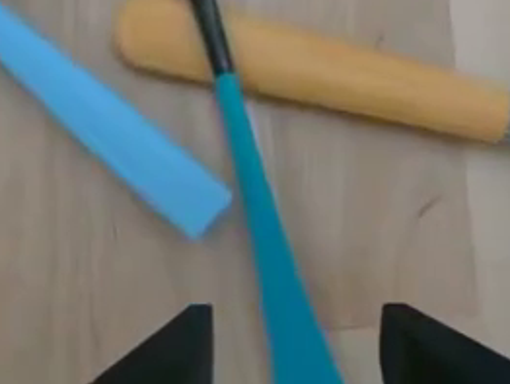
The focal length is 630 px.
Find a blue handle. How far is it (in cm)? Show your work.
Location: (150, 164)
Opposite edges: (55, 116), (90, 74)
Size in pixels = sqrt((90 - 55)^2 + (116 - 74)^2) = 55 px
Physical size: about 1.3 cm
Depth = focal length * physical size / size in pixels = 630 * 1.3 / 55 = 14.9 cm
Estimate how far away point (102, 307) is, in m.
0.147
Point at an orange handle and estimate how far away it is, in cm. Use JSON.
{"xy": [306, 69], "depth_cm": 14.7}
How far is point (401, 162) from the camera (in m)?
0.154
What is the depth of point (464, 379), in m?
0.075
